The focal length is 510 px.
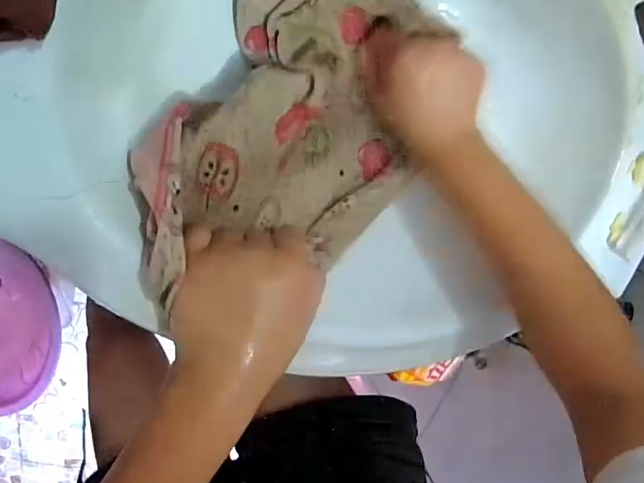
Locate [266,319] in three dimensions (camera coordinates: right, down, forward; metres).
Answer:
(-0.030, 0.043, 0.275)

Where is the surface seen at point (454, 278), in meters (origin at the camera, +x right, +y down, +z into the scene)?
(0.099, 0.028, 0.370)

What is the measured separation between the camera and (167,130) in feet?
0.886

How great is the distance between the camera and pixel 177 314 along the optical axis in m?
0.257

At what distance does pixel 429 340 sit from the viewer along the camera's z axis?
37.9 centimetres

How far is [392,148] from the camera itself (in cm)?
37.8

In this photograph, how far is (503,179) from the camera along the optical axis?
316 millimetres

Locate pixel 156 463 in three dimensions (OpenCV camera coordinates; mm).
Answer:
(-88, 118, 243)

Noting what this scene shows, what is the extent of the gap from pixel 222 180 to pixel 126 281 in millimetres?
81

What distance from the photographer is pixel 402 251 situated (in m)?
0.378

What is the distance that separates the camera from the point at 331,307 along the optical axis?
38.4 centimetres

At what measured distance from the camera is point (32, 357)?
857 millimetres

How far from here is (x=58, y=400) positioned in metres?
1.153
